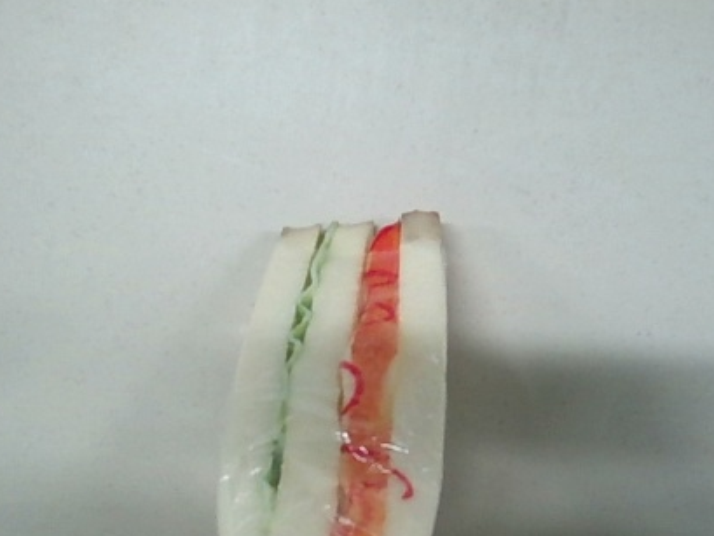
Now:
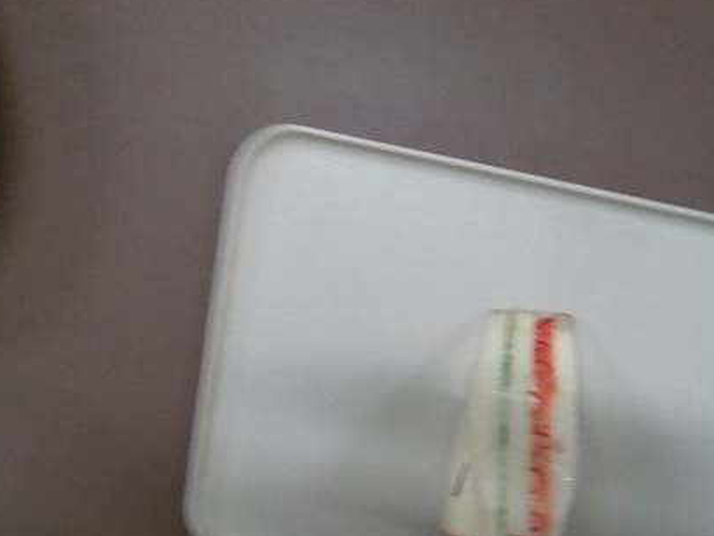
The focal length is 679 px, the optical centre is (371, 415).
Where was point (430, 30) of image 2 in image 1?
out of view
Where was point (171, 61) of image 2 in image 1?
out of view
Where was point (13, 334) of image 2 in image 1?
out of view
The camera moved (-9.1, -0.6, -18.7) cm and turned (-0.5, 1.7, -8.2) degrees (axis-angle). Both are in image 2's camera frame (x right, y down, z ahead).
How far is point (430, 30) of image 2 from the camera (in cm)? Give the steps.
Same point in image 1: out of view, so can't triangulate
Estimated depth: about 35.1 cm
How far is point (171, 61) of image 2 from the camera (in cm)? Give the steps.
Same point in image 1: out of view, so can't triangulate
Estimated depth: about 36.8 cm
